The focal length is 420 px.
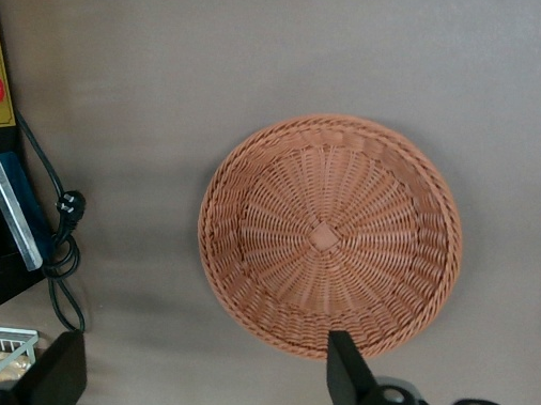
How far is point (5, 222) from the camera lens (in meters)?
0.529

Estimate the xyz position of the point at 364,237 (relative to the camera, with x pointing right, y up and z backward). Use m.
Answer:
(0.112, -0.042, -0.503)

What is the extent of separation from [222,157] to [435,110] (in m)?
0.254

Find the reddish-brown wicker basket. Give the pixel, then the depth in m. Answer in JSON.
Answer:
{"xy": [330, 234], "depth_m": 0.510}

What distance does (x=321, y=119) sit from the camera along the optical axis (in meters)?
0.437

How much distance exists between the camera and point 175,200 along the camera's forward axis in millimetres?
552

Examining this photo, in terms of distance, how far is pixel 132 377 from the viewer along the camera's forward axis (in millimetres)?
646

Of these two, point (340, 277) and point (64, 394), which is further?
point (340, 277)

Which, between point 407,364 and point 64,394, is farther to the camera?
point 407,364

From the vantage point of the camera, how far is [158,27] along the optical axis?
1.631 ft

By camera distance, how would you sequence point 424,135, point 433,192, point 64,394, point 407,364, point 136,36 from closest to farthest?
point 64,394, point 433,192, point 424,135, point 136,36, point 407,364

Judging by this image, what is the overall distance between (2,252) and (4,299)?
0.063 meters

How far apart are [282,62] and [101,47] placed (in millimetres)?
236

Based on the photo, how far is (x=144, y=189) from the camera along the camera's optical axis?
21.90 inches

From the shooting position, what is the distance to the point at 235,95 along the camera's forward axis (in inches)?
19.72

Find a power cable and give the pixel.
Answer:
(61, 258)

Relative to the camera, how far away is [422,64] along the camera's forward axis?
45.5 centimetres

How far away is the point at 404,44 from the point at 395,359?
0.390 metres

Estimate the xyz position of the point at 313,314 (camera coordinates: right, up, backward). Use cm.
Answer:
(5.5, -14.5, -53.8)
